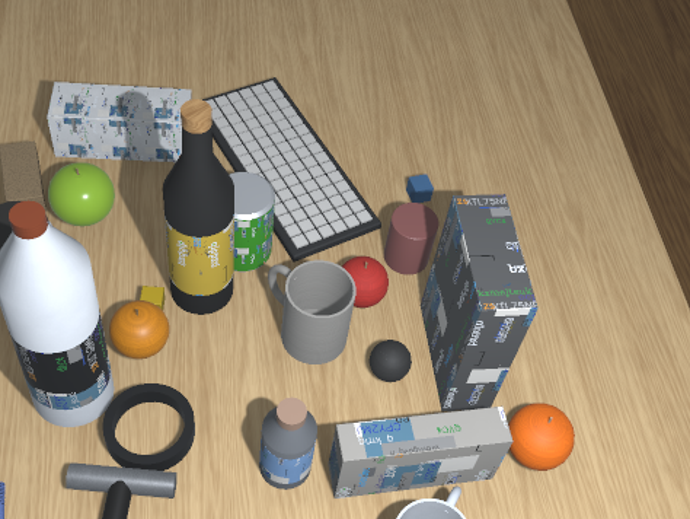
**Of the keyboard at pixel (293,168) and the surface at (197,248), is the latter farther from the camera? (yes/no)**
no

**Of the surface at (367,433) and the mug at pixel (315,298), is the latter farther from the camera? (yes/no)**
yes

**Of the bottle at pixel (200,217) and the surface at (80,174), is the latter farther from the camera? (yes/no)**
yes

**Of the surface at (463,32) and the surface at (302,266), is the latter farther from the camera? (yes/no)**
no

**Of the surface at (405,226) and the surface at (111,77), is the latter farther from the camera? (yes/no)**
yes

